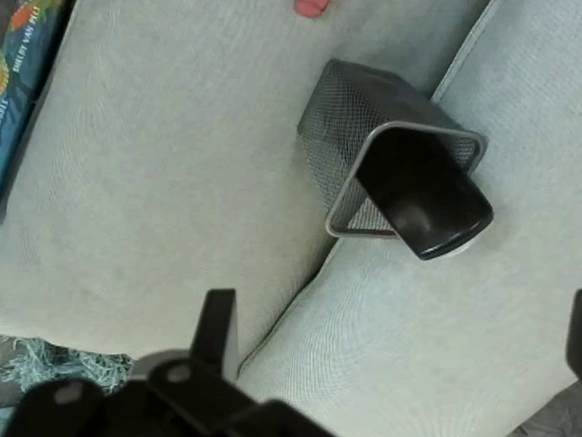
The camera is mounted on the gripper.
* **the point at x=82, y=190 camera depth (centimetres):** 53.3
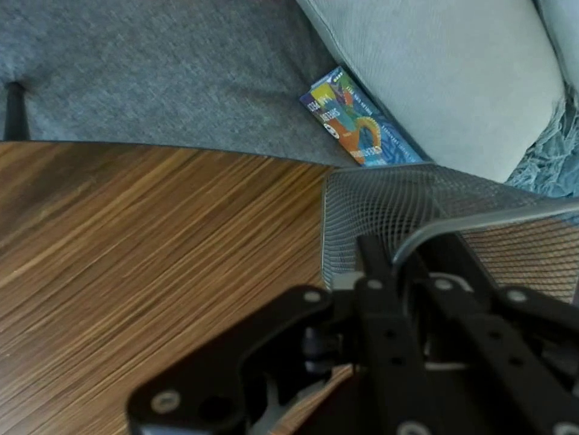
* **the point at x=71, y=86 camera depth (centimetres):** 65.5
